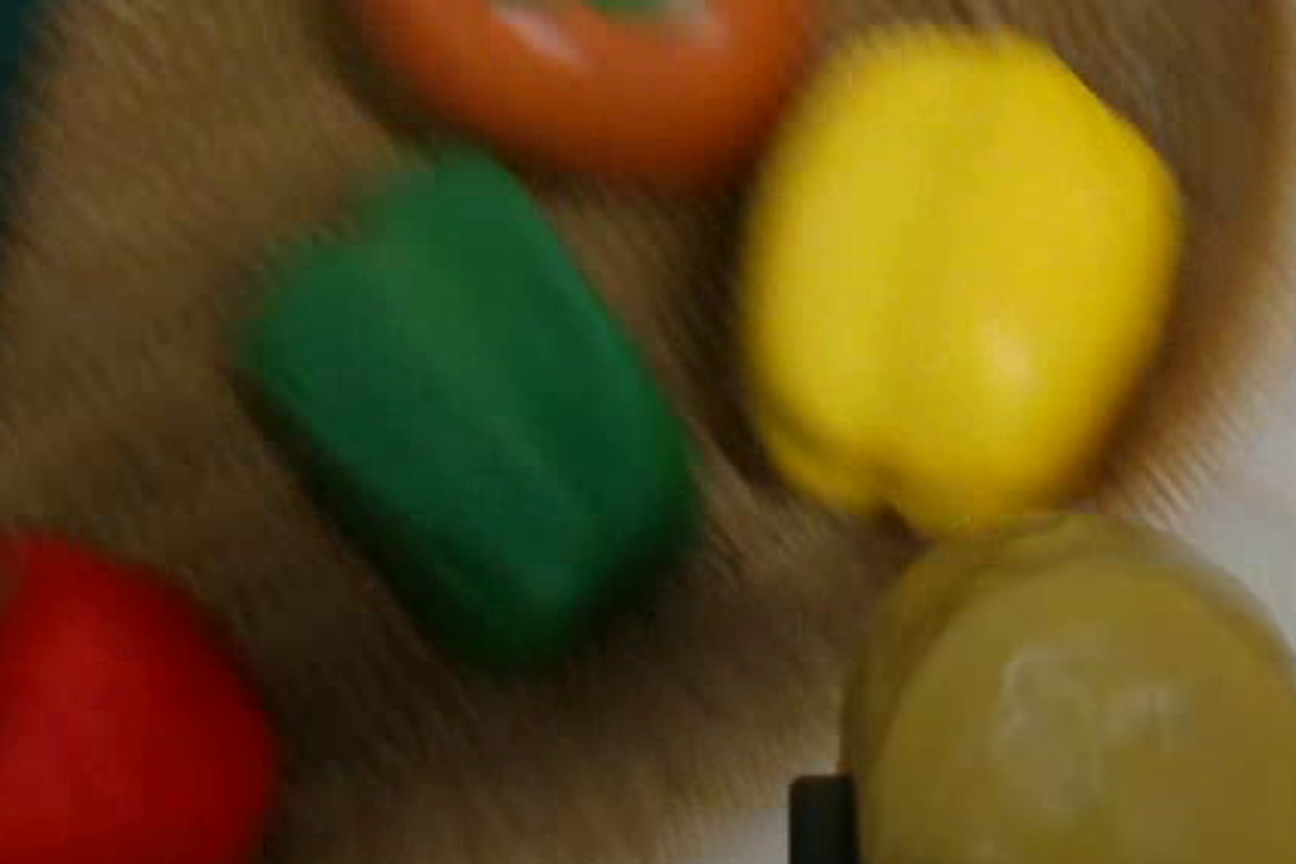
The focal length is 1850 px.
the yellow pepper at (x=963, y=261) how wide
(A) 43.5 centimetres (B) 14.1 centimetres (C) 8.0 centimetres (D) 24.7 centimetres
C
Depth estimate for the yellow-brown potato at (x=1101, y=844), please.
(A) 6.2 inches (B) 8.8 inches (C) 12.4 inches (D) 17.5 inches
A
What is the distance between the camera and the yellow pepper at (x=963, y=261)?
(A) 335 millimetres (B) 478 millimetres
A
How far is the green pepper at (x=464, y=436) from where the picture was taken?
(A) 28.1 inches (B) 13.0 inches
B
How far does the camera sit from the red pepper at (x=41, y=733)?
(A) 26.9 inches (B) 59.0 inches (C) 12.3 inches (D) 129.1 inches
C
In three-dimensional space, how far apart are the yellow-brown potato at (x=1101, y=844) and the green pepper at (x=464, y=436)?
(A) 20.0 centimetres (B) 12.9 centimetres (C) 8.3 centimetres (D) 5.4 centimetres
A
